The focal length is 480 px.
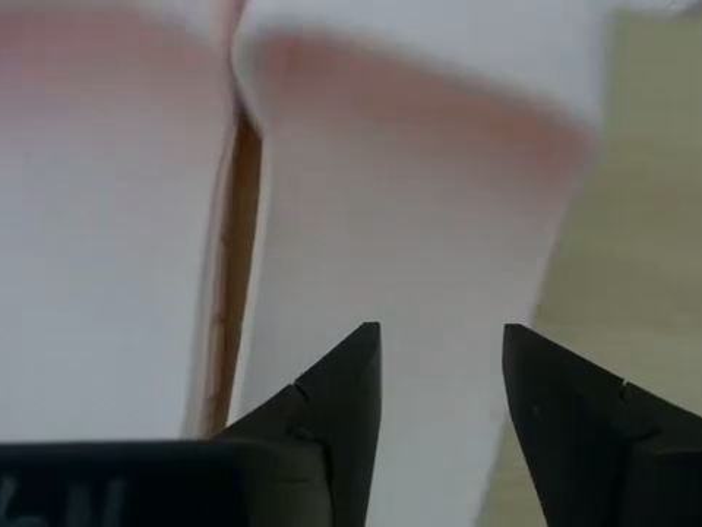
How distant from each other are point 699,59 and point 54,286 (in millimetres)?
227

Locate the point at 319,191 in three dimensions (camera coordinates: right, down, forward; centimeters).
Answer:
(-1.0, -2.3, 15.5)

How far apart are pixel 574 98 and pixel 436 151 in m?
0.053

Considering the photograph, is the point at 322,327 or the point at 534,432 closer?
the point at 534,432

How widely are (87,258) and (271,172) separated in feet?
0.191

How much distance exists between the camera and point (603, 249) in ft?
0.516

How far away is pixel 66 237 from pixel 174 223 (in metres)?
0.029

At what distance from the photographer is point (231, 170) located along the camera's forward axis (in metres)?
0.152

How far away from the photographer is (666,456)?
48 mm

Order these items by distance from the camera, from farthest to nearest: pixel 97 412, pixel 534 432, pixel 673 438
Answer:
1. pixel 97 412
2. pixel 534 432
3. pixel 673 438

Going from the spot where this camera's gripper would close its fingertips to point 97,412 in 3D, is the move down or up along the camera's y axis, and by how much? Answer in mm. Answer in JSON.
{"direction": "down", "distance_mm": 22}

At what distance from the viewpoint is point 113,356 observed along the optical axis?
0.141 meters

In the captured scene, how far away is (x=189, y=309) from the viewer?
0.480ft

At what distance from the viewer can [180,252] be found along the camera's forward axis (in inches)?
5.76

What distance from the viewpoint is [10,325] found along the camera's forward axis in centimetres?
13.9

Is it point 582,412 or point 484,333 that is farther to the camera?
point 484,333

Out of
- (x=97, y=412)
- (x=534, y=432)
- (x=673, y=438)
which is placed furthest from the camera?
(x=97, y=412)

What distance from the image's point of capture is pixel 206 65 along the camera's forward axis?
0.150m

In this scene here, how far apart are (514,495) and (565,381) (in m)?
0.102

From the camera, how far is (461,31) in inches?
6.16

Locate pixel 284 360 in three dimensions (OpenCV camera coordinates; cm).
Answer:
(-2.0, 3.1, 15.2)

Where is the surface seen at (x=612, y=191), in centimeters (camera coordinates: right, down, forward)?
(9.2, -2.6, 15.9)

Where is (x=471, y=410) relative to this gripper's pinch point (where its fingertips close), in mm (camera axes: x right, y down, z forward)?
(19, 29, 47)

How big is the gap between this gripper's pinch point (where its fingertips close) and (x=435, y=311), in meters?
0.049

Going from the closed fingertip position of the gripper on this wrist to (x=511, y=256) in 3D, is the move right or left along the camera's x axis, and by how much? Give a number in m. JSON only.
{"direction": "right", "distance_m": 0.033}

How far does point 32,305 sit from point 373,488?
0.375 ft

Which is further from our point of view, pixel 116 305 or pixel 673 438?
pixel 116 305
